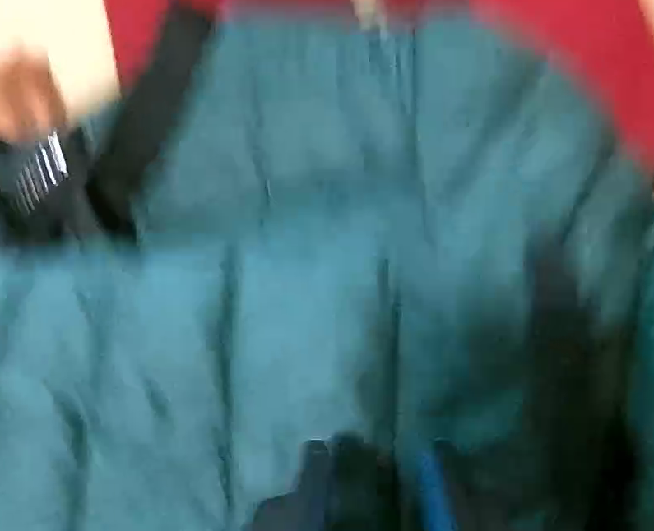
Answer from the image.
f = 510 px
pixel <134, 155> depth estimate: 209 mm.
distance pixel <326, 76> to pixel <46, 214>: 141 mm.
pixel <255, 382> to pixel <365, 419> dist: 33 mm.
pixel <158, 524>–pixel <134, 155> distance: 153 mm.
